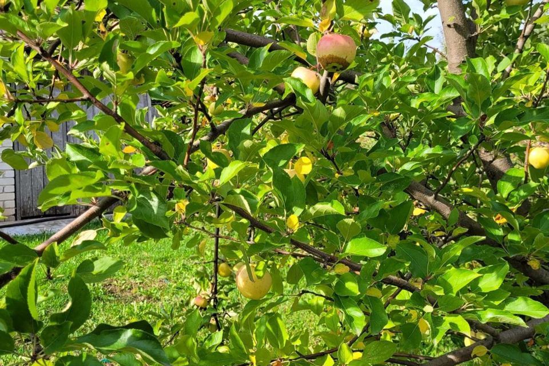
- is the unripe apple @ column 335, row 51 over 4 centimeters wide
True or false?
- true
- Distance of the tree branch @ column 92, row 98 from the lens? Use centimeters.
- 95.9 centimeters or so.
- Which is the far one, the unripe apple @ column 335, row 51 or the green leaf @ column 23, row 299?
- It's the unripe apple.
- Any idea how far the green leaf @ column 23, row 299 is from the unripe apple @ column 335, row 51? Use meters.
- Roughly 0.606 meters.
